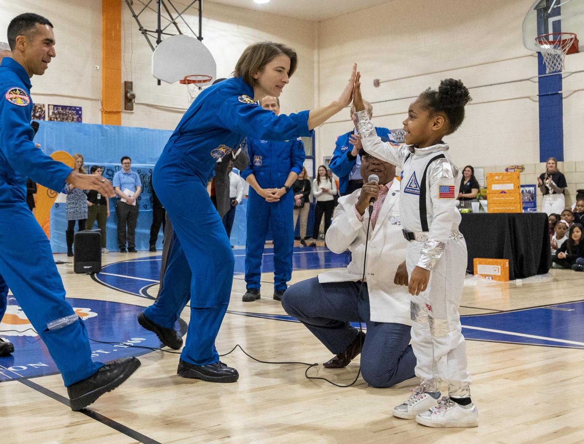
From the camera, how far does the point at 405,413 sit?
247cm

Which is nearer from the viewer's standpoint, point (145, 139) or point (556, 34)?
point (556, 34)

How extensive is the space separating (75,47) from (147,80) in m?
1.69

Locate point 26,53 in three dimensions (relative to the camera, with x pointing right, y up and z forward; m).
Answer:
(-1.17, 0.74, 2.73)

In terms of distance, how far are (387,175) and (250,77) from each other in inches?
33.6

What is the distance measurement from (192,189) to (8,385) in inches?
50.6

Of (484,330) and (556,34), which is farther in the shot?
(556,34)

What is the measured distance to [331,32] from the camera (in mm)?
17078

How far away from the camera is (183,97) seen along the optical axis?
14656mm

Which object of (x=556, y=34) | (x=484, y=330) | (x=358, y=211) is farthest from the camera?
(x=556, y=34)

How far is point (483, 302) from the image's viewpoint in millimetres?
5707

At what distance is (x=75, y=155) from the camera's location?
10.8m

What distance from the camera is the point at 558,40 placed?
10.6 meters

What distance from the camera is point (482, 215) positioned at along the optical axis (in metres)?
7.88

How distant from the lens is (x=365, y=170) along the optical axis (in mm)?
3174

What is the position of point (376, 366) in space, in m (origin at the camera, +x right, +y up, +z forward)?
(0.39, -0.67, 2.87)

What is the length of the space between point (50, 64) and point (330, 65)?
7.55 metres

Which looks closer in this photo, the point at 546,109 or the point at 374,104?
the point at 546,109

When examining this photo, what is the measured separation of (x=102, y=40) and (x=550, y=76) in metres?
9.45

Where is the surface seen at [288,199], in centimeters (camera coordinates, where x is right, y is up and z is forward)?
(-3, 21, 592)

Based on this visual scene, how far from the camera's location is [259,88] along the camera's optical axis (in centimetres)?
299

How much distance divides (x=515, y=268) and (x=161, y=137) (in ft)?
25.9

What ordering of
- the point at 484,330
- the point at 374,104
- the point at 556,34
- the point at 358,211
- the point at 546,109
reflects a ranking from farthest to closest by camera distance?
the point at 374,104 → the point at 546,109 → the point at 556,34 → the point at 484,330 → the point at 358,211
